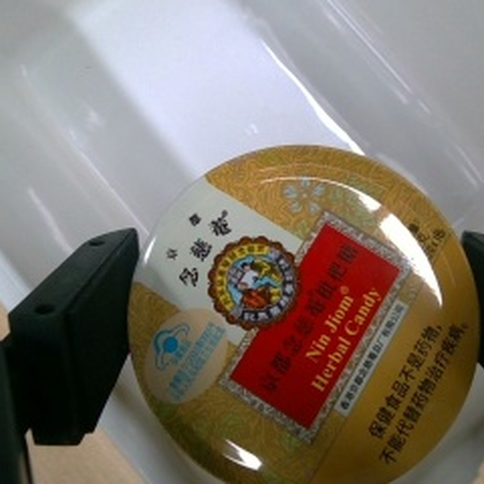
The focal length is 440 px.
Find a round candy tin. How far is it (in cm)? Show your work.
Location: (305, 309)
Edges: (130, 314), (476, 314)
Size in the image = 476 - 130 = 346 px
Physical size ≈ 6.3 cm
Depth = focal length * physical size / size in the image = 440 * 6.3 / 346 = 8.0 cm
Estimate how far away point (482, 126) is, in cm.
22.5
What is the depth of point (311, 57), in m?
0.226
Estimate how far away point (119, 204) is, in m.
0.222
